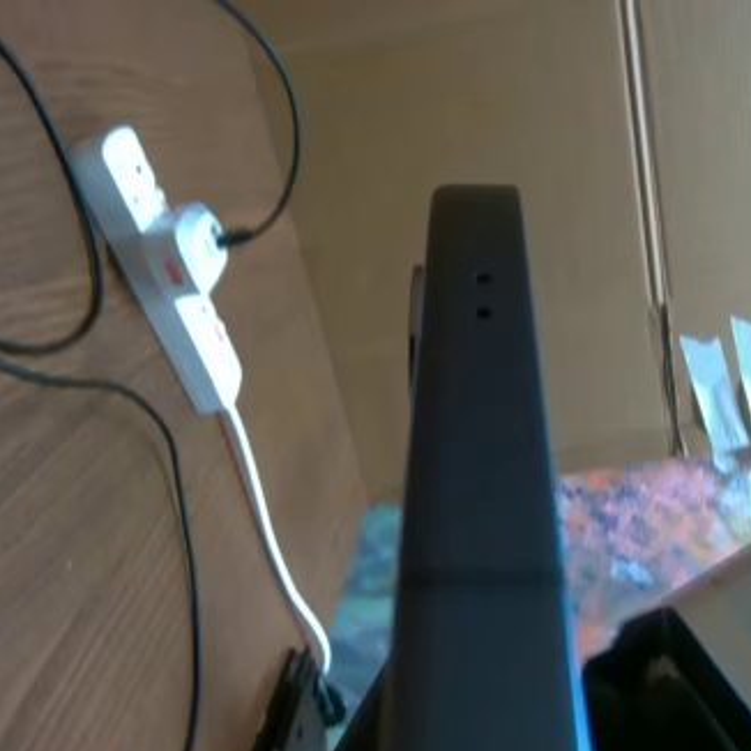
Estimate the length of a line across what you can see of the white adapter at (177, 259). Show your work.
Physical size ≈ 20.3 cm
Edges: (110, 132), (241, 380)
Size in pixels = √((241 − 110)² + (380 − 132)²) = 280 px
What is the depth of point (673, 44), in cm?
87.2
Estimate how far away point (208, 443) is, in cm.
58.3
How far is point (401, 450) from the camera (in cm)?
105.8
